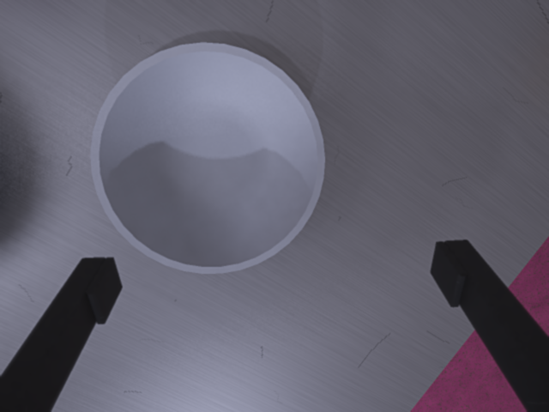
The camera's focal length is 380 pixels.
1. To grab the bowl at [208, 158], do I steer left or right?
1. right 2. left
2
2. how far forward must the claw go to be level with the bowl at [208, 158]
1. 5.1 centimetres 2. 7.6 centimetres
2
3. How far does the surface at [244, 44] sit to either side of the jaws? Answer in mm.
11 millimetres left
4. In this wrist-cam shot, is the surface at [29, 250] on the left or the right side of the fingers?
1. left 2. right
1
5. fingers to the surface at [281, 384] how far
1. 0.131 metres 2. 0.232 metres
1
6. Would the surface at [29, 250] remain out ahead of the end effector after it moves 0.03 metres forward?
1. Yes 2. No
1
